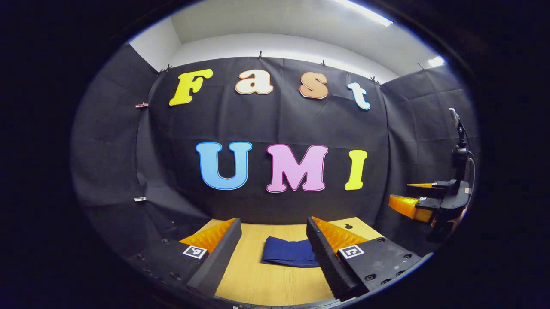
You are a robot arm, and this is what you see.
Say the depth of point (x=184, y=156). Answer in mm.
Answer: I'd estimate 821 mm.
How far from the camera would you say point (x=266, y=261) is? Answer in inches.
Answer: 17.1 in from the camera.
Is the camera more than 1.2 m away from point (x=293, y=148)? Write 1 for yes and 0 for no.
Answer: 0
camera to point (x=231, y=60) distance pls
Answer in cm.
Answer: 80.7 cm or so.
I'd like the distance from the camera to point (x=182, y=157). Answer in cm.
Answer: Its depth is about 82.1 cm.
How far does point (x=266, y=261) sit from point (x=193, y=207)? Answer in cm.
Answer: Estimated: 70.4 cm.
